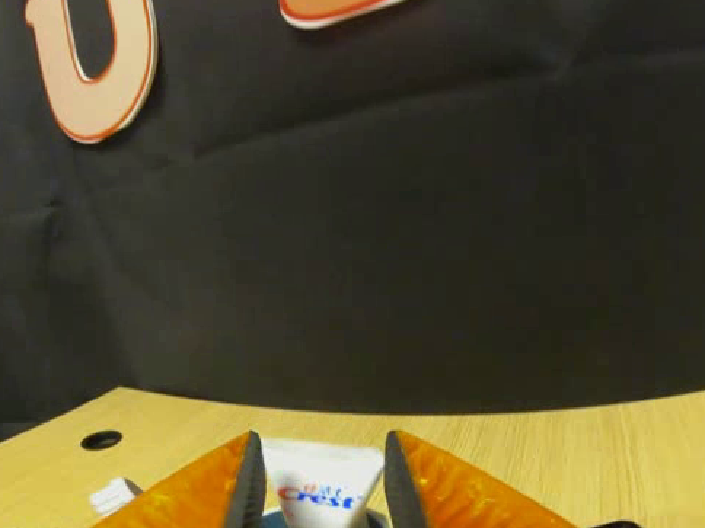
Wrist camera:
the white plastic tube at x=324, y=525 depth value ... 13.3 cm
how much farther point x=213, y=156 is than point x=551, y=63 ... 14.2 cm
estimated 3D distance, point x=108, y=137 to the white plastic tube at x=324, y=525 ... 48.4 cm
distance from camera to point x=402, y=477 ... 11.9 cm
